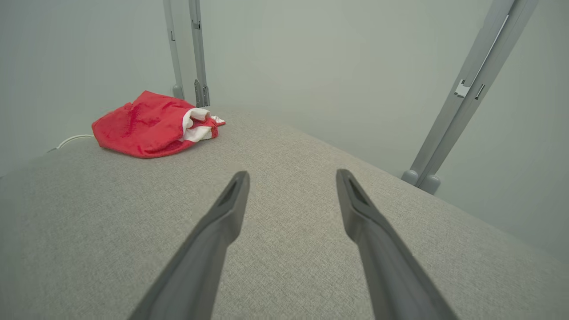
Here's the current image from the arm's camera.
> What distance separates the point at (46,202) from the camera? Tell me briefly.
Roughly 10.6in from the viewpoint.
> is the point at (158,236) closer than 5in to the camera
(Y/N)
N
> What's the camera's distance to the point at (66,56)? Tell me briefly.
25.1in or so.
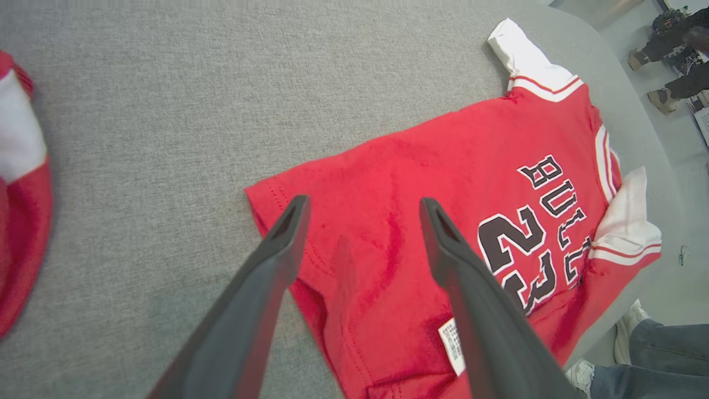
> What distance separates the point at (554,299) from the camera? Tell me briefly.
Roughly 8.9in from the viewpoint.
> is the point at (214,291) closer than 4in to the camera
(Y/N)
N
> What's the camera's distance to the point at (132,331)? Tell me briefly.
4.8in or so.
